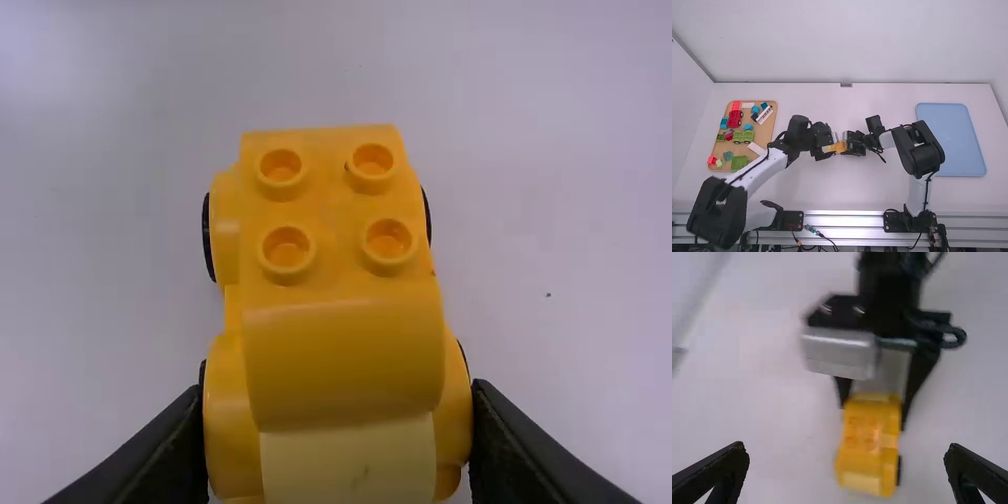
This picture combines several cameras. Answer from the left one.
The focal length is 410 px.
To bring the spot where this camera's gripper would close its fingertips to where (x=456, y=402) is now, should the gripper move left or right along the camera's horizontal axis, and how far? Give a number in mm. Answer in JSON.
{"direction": "right", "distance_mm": 23}

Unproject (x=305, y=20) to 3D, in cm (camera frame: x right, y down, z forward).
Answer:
(-1.5, -10.8, 18.6)

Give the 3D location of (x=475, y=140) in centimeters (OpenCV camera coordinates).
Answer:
(5.2, -4.4, 15.5)

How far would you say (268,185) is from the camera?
8.0 centimetres

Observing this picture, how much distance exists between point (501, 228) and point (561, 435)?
6.4cm

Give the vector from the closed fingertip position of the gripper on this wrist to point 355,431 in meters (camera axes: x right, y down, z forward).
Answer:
(0.003, -0.002, -0.018)

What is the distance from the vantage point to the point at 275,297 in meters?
0.07

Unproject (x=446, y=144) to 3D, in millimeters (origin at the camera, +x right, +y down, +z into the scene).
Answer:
(41, -42, 154)

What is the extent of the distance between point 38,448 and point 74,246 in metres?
0.06

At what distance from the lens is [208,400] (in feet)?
0.26

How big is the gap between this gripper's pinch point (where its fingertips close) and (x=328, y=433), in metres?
0.02

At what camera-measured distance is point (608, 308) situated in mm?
124

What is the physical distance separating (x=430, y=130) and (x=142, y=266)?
0.11 meters

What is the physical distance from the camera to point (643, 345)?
0.12 meters

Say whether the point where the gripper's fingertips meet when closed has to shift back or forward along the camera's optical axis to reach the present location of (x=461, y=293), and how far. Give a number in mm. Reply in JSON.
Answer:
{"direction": "forward", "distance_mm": 30}

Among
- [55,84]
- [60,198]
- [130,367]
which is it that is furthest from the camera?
[55,84]

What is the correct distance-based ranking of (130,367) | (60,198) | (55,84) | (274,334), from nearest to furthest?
(274,334) < (130,367) < (60,198) < (55,84)

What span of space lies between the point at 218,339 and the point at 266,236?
0.097ft

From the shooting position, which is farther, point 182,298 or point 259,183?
point 182,298

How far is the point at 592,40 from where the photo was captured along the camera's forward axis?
189 mm

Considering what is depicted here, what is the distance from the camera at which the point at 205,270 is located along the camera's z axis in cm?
12.5

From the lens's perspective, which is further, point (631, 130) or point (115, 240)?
point (631, 130)

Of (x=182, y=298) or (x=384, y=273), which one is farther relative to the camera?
(x=182, y=298)

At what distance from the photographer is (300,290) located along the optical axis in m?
0.07

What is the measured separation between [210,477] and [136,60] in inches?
6.56

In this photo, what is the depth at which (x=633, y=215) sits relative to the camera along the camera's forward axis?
14.2cm

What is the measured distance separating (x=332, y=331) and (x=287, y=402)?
16 millimetres
